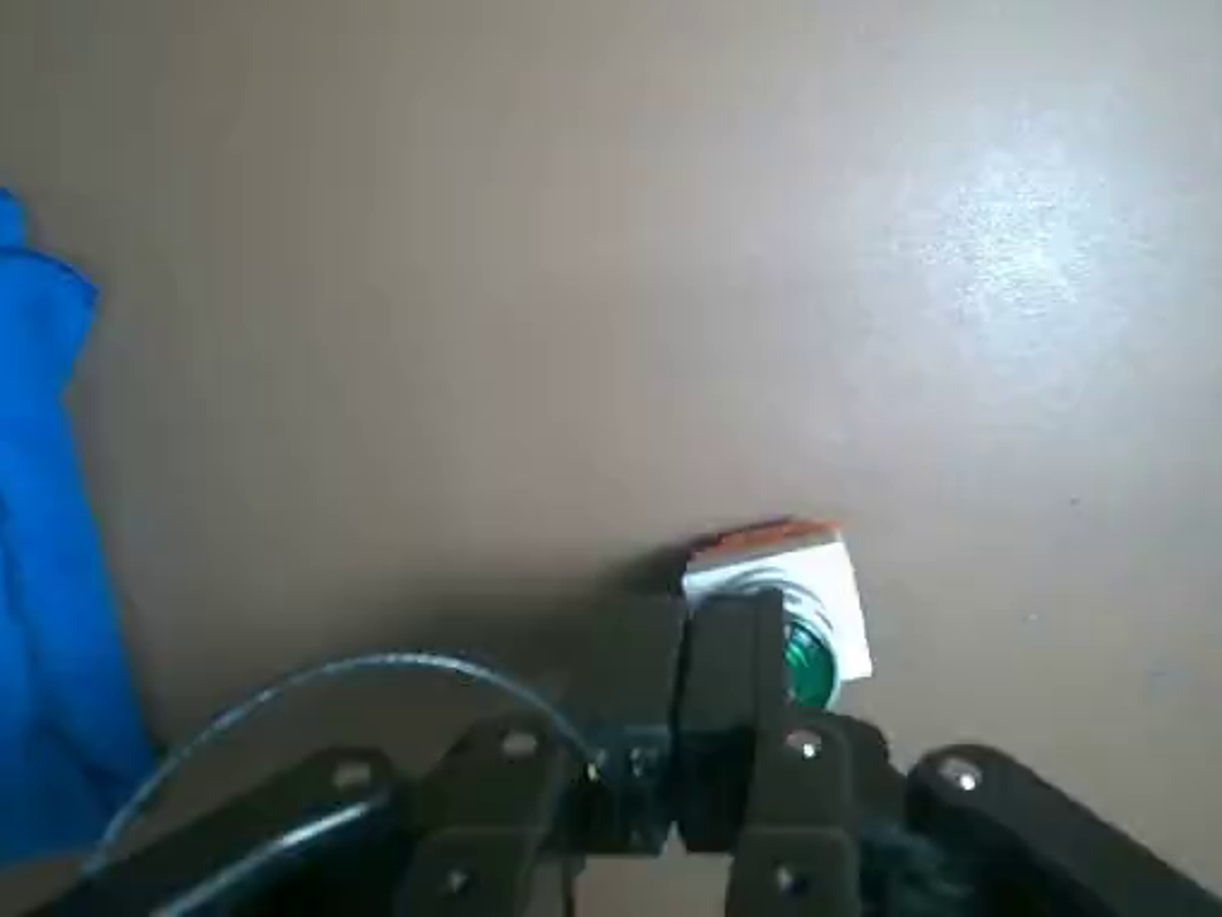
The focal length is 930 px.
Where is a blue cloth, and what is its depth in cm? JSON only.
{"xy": [63, 750], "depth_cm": 23.8}
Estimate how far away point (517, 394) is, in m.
0.246
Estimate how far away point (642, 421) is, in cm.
24.5
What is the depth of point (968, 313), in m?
0.240
